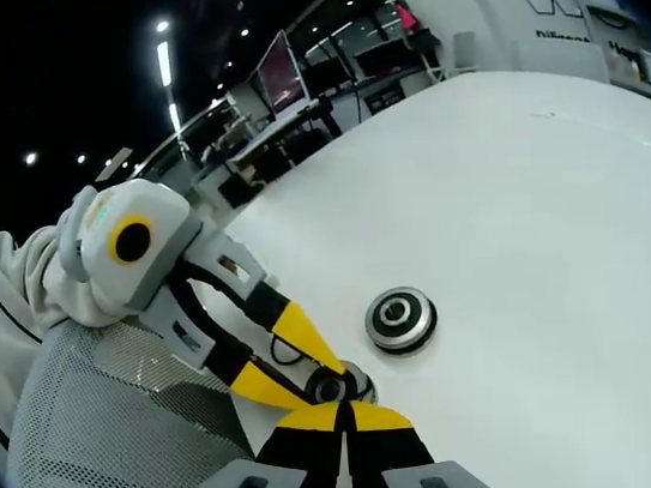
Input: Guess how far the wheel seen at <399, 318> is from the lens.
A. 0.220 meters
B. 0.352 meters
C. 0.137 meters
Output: C. 0.137 meters
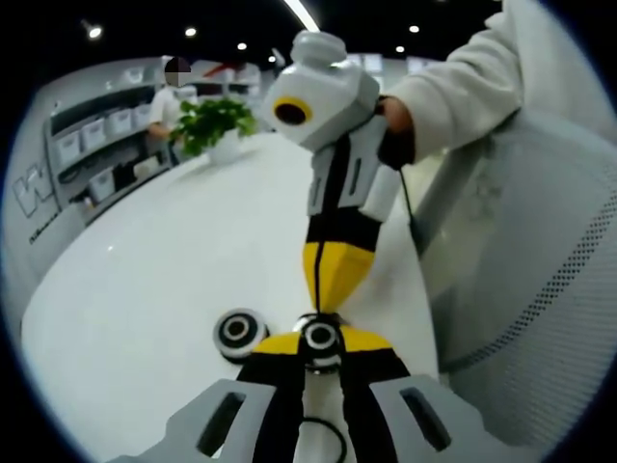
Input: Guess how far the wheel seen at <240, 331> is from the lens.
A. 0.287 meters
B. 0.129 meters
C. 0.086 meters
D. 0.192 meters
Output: B. 0.129 meters
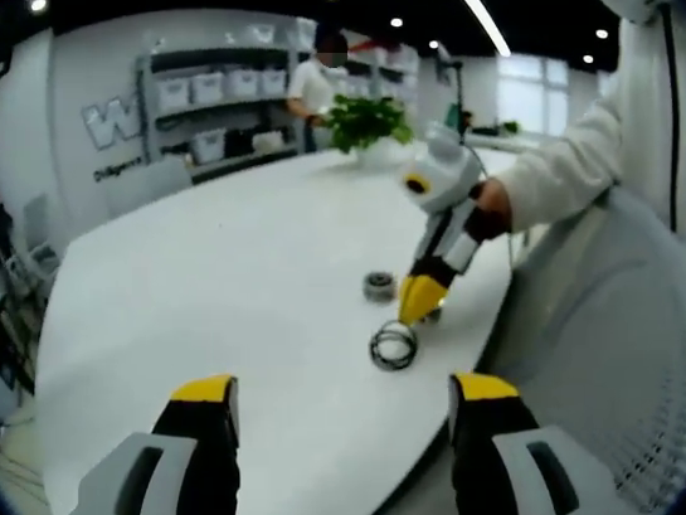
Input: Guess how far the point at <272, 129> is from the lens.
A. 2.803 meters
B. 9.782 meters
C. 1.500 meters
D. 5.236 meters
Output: A. 2.803 meters
